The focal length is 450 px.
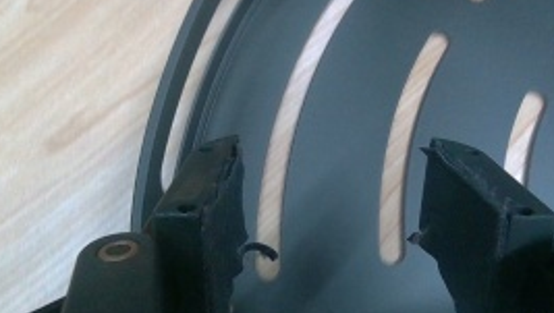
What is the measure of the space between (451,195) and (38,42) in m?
0.165

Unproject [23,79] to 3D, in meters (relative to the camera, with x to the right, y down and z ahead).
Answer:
(-0.097, -0.029, 0.174)

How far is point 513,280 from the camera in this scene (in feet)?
0.244

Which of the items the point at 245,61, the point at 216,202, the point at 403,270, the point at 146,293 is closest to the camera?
the point at 146,293

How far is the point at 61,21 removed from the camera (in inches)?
7.12

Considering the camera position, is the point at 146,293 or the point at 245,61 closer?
the point at 146,293

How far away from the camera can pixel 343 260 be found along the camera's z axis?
0.144 metres

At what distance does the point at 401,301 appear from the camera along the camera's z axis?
0.456 feet

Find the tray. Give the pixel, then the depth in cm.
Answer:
(499, 129), 15.4 cm

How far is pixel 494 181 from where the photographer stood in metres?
0.083

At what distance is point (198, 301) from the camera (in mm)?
78

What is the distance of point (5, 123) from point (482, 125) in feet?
0.569

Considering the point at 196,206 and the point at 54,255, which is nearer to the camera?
the point at 196,206

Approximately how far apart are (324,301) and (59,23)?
147mm

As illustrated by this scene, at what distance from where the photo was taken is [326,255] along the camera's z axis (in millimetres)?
145

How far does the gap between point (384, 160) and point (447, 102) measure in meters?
0.032

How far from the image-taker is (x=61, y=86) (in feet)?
0.566

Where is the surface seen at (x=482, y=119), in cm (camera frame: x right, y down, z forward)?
(7.2, -1.3, 15.5)
